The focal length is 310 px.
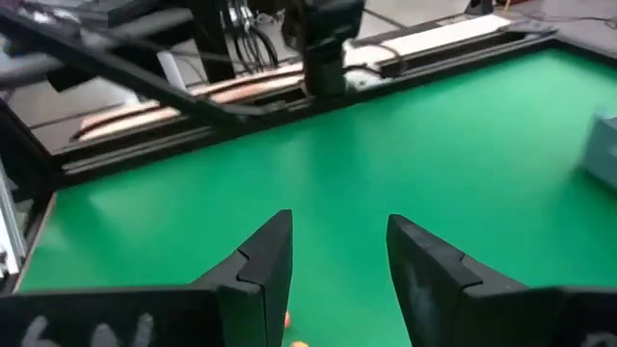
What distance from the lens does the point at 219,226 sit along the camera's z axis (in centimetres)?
29.6

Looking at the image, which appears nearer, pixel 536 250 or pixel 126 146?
pixel 536 250

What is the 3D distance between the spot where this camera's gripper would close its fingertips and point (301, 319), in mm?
148

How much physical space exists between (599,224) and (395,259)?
10.77 inches

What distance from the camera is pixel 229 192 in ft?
1.080

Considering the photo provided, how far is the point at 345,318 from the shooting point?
0.738 ft

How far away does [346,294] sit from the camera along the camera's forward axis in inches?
9.37

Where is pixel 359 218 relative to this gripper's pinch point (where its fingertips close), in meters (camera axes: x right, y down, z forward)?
(0.034, 0.022, 0.179)

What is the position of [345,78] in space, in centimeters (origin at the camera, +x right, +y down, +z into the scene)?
(4.6, -12.7, 41.2)

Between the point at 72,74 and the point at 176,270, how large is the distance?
0.496m

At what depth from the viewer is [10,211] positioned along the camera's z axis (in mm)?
299

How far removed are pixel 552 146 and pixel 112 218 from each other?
1.541ft

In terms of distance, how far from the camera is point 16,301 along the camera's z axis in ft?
0.119

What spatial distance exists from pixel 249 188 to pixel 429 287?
0.898 feet

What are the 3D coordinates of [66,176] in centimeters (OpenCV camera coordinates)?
(-28.4, 0.3, 35.9)

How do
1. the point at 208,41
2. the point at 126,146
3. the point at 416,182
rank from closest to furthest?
the point at 416,182
the point at 126,146
the point at 208,41

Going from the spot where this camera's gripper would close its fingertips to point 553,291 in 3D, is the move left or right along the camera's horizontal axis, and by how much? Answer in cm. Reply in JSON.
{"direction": "right", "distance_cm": 2.1}

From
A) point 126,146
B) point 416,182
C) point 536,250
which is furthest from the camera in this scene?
point 126,146

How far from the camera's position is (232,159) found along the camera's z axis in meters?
0.368

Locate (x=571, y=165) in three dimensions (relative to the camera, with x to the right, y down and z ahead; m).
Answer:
(0.260, -0.009, 0.308)

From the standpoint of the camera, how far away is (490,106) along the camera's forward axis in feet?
1.288

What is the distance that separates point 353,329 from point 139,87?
1.026 feet

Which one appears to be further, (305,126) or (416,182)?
(305,126)

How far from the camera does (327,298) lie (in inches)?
9.33

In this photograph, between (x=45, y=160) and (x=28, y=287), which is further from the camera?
(x=45, y=160)

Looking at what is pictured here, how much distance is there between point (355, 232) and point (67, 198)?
32.5cm

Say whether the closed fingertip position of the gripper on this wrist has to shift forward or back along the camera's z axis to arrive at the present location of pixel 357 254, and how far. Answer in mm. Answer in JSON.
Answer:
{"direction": "forward", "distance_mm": 152}
